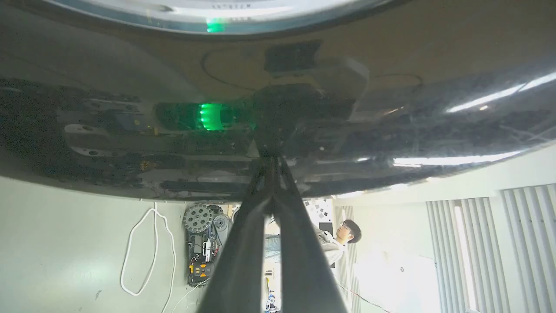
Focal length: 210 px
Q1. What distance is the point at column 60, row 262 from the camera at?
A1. Approximately 20.4 inches.

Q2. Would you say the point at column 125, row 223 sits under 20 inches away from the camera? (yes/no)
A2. No

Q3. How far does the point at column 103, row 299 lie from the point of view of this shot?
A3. Somewhere near 27.4 inches.

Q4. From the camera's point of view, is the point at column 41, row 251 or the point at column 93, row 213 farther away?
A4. The point at column 93, row 213, by depth.

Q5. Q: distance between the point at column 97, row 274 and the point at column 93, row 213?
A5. Best guess: 8.3 inches.

